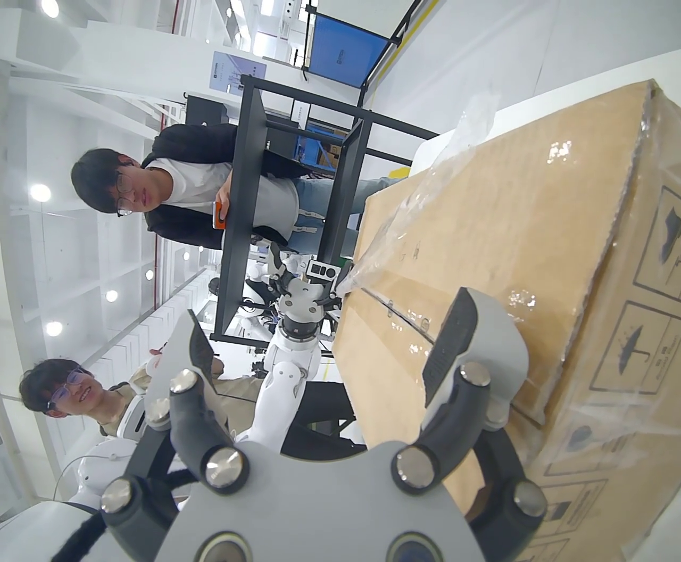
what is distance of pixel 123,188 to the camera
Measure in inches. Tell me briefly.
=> From the viewpoint of this photo, pixel 123,188 is 29in away.
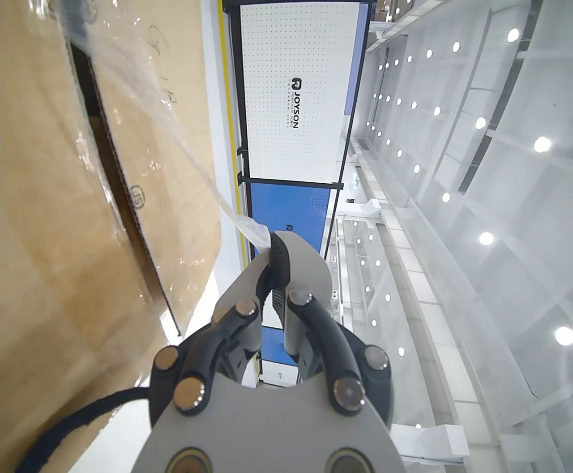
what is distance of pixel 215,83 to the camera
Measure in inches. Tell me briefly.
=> From the viewpoint of this photo, pixel 215,83 is 66in away.
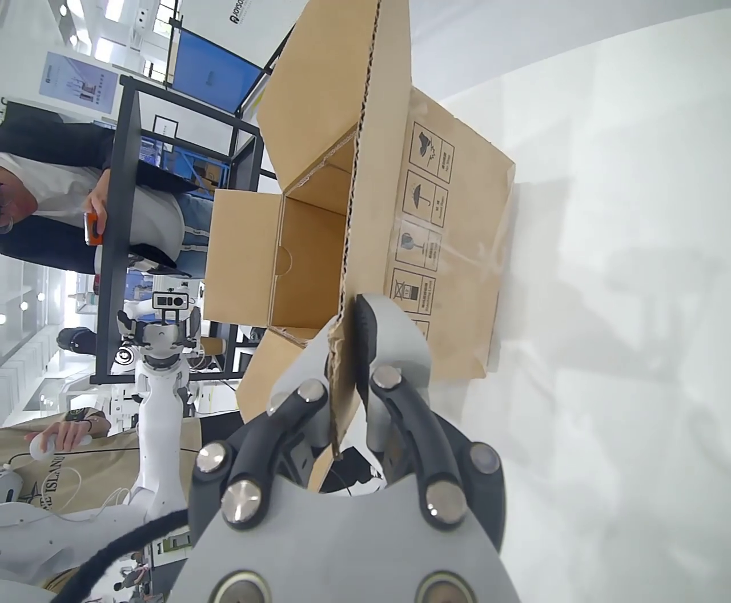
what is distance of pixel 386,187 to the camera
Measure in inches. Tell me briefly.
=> From the viewpoint of this photo, pixel 386,187 is 6in away.
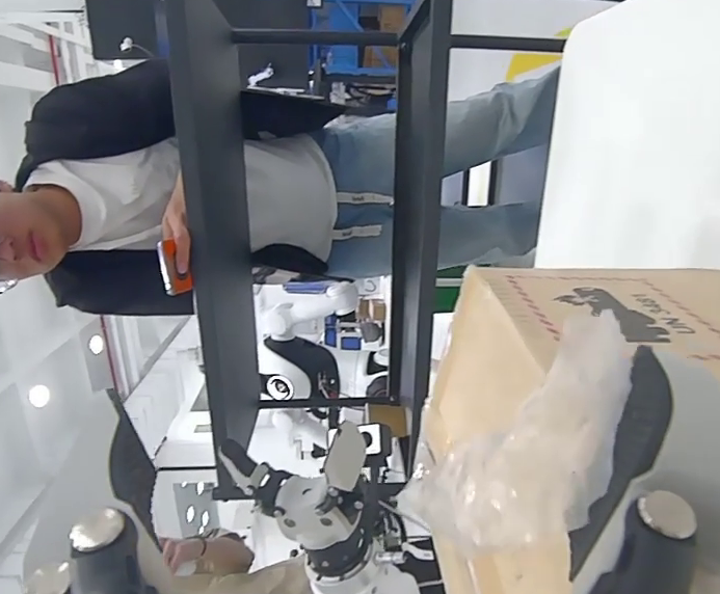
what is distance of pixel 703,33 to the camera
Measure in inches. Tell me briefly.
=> From the viewpoint of this photo, pixel 703,33 is 12in away.
